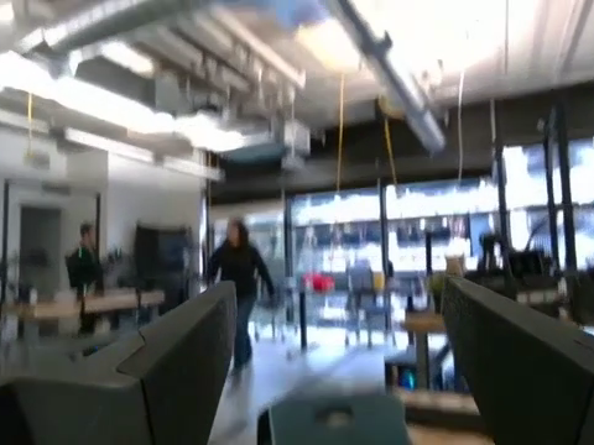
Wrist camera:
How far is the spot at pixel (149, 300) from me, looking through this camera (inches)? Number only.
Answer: 143.1
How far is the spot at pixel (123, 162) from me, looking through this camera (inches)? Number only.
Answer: 185.6
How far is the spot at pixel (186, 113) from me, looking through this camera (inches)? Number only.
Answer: 158.2
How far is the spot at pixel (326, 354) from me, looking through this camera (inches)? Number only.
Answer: 176.7
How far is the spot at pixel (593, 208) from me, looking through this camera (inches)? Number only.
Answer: 149.9
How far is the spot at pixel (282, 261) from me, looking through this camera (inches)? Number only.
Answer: 209.5
